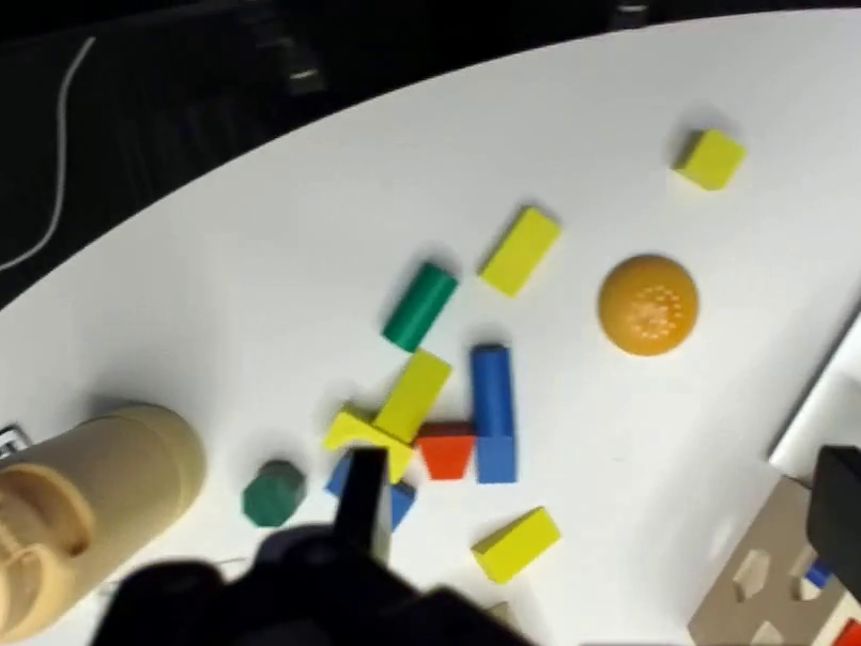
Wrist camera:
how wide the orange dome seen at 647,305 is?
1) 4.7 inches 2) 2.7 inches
2
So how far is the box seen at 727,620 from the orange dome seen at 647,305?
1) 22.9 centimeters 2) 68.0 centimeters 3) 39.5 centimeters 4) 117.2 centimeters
1
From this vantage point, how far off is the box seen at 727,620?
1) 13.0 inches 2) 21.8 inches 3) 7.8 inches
2
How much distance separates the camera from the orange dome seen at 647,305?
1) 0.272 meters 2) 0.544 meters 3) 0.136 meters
2
